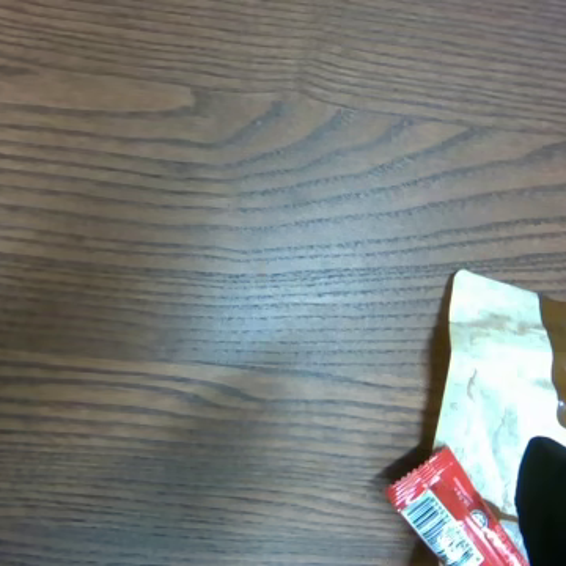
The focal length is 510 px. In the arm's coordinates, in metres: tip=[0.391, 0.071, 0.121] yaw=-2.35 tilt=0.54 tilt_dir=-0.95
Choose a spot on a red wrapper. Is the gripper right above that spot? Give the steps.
Red wrapper: pixel (434, 496)
Going straight down, the gripper lands at: (209, 384)
Offset right in the picture ~ 0.094 m
Offset up in the picture ~ -0.044 m
Picture right, in the arm's axes = (cos(yaw), sin(yaw)) = (cos(-2.35), sin(-2.35)) = (-0.703, -0.711)
Picture up, in the arm's axes = (-sin(yaw), cos(yaw)) = (0.711, -0.703)
Move = offset right * picture right + offset up * picture up = 0.094 * (-0.703, -0.711) + (-0.044) * (0.711, -0.703) = (-0.097, -0.036) m
New position = tip + move = (0.391, 0.071) + (-0.097, -0.036) = (0.294, 0.035) m
Distance to move = sqrt((-0.097)**2 + (-0.036)**2) = 0.103 m
Lined up (within 0.02 m)? 0.103 >= 0.02, so no
